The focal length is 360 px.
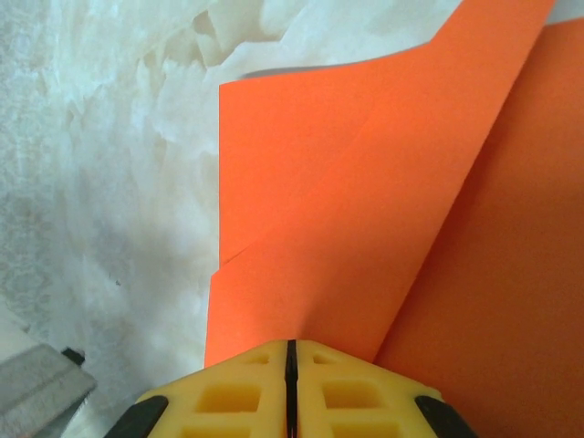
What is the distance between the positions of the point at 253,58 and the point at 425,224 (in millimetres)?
73

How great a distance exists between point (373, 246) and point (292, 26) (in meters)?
0.06

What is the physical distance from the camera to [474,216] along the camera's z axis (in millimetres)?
63

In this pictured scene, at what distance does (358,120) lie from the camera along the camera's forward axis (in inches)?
3.02

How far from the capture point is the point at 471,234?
0.207ft

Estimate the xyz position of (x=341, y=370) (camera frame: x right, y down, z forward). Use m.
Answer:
(0.010, 0.030, 0.073)

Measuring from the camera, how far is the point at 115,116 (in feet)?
0.56

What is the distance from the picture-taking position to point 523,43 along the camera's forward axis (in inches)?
2.20

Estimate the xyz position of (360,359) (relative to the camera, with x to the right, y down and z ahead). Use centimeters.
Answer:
(1.5, 3.0, 8.0)

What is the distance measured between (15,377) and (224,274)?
0.206 feet

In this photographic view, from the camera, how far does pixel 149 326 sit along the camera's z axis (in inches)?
6.04

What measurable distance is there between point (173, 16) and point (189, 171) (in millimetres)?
60

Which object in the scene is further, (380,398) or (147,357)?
(147,357)

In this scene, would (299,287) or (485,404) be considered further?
(299,287)

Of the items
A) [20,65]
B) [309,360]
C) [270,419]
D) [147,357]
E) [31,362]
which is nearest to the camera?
[270,419]

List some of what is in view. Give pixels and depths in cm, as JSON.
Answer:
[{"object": "folded paper", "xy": [365, 228], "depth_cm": 7.6}]

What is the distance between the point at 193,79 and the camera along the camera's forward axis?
127 mm

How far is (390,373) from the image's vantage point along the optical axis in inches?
2.82
